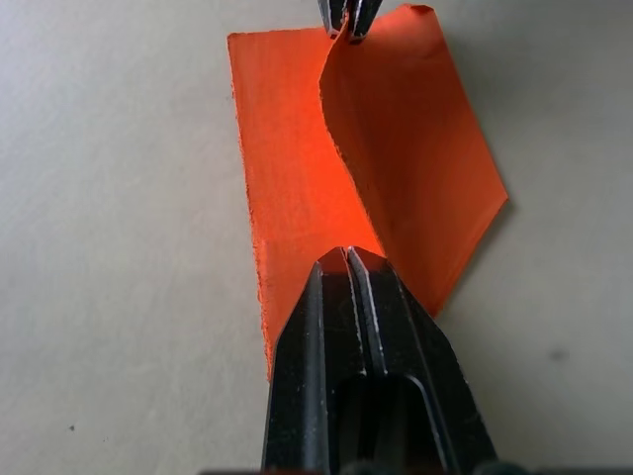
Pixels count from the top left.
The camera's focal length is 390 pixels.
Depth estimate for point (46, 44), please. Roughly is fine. around 14 centimeters
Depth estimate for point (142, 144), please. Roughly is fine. around 12 centimeters
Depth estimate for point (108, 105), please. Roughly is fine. around 13 centimeters
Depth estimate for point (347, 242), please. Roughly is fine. around 11 centimeters
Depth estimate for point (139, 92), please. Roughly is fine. around 13 centimeters
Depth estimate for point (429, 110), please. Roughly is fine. around 12 centimeters
